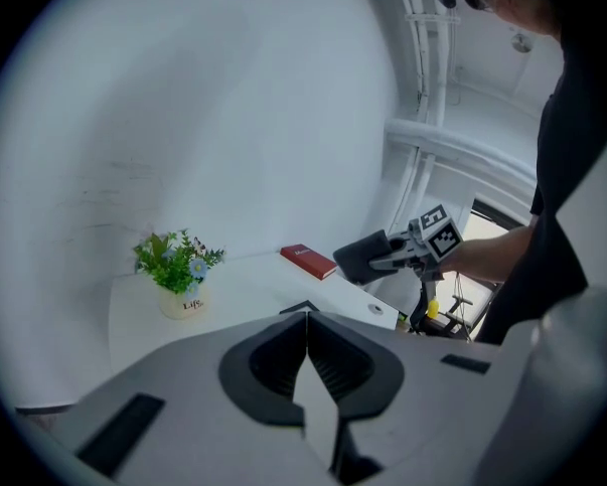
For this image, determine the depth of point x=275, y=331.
around 7.9 cm

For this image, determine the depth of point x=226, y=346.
around 6.1 cm

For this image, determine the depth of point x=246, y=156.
around 42.9 cm

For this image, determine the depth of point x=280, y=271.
around 59.2 cm

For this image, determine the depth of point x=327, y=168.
around 77.8 cm

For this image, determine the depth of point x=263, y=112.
around 38.9 cm

